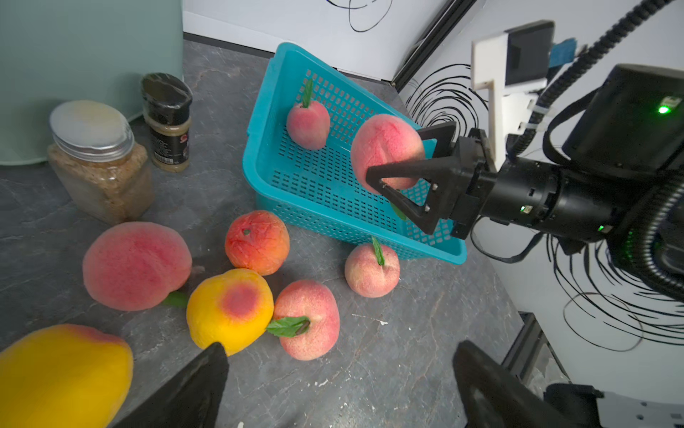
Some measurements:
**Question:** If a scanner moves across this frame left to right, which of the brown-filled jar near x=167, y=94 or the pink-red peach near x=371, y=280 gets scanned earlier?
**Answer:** the brown-filled jar

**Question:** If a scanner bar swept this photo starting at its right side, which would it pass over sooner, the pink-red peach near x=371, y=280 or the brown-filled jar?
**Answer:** the pink-red peach

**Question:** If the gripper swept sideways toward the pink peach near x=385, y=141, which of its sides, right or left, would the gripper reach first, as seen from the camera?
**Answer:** left

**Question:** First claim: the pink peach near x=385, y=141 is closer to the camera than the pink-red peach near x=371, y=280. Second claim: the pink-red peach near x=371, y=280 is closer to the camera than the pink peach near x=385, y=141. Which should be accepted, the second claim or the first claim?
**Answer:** the first claim

